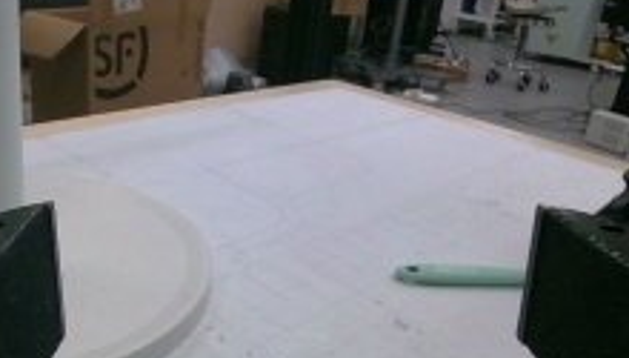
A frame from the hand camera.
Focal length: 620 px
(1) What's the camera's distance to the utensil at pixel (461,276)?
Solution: about 0.36 meters
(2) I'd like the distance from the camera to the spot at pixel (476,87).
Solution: about 3.79 meters
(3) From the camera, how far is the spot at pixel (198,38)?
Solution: about 2.04 meters
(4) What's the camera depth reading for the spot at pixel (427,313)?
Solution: about 0.32 meters
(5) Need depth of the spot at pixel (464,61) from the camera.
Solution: about 4.26 meters
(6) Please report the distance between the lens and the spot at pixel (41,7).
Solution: about 2.51 meters
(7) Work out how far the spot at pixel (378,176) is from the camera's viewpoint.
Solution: about 0.50 meters
